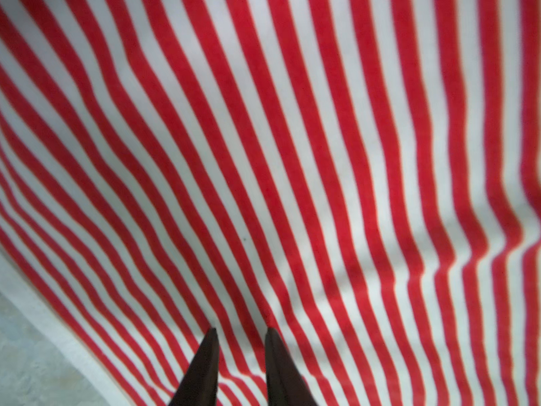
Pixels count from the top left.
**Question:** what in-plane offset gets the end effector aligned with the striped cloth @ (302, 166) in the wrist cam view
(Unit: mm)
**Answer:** right: 21 mm, then up: 66 mm

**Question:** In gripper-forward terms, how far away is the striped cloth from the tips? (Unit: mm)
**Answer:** 11 mm

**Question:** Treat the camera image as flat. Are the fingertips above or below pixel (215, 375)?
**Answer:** above

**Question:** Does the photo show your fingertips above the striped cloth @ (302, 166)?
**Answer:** no

